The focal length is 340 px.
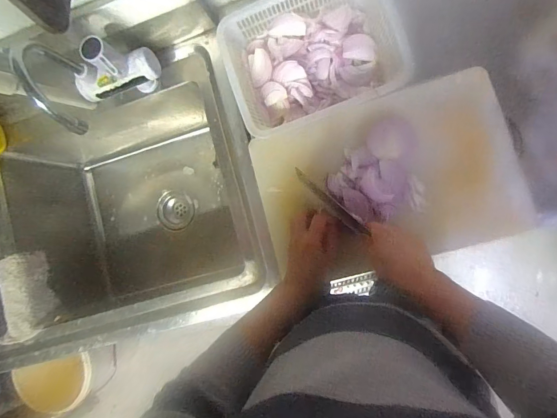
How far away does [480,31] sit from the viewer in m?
0.619

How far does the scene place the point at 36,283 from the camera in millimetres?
779

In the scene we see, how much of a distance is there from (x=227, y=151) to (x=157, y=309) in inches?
13.39

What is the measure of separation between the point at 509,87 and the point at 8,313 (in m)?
1.072

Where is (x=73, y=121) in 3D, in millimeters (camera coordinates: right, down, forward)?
(-324, -140, 571)

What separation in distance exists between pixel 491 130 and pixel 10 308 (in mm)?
992

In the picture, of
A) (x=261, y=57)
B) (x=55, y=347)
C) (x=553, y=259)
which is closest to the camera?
(x=261, y=57)

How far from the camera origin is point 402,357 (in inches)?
13.95

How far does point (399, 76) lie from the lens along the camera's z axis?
22.10 inches

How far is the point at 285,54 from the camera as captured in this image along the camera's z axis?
1.993ft

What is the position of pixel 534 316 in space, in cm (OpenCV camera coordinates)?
(93.6, 39.5, 118.9)

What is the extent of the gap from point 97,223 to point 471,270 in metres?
1.285

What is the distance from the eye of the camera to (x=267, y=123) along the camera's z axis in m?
0.656

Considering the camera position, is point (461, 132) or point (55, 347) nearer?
point (461, 132)

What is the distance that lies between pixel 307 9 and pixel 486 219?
49.7 centimetres

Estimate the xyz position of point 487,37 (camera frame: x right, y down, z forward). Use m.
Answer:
(0.398, -0.327, 0.614)

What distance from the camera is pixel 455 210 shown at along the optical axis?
60.6cm

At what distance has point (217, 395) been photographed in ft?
1.248

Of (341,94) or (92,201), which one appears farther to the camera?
(92,201)

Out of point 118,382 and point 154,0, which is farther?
point 118,382

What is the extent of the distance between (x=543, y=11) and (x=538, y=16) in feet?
0.036

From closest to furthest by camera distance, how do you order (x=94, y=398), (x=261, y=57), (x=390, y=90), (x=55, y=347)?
(x=390, y=90), (x=261, y=57), (x=55, y=347), (x=94, y=398)

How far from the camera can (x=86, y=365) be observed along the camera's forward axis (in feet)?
3.919
